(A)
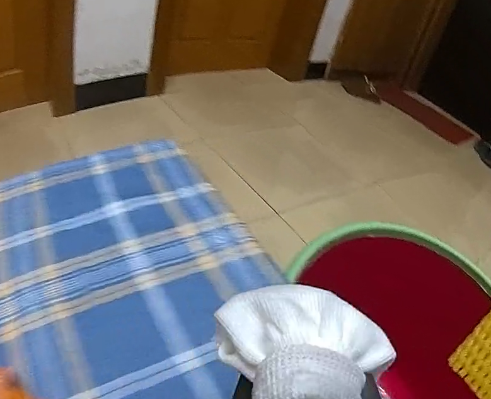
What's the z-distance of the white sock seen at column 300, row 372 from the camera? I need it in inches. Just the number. 3.4
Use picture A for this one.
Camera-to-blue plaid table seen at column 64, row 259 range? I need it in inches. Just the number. 10.6
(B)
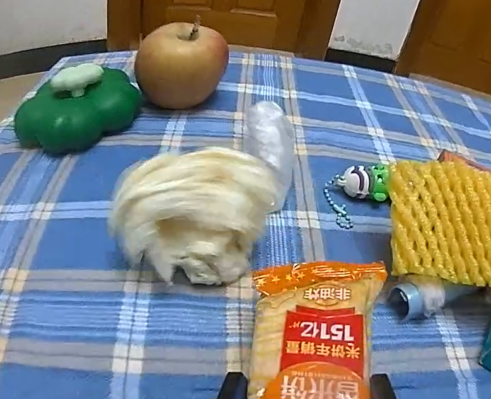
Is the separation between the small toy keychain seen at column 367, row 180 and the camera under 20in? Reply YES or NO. YES.
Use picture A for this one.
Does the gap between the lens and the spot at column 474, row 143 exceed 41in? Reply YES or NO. YES.
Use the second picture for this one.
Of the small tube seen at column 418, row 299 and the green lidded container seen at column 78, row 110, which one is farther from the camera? green lidded container
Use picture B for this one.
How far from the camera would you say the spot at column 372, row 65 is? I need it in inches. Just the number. 69.1
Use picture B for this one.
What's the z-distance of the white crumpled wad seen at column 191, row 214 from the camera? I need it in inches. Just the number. 5.8
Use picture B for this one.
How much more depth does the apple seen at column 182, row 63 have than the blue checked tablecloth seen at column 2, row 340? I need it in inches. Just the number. 4.5
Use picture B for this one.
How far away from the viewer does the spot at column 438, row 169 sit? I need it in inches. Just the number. 6.7
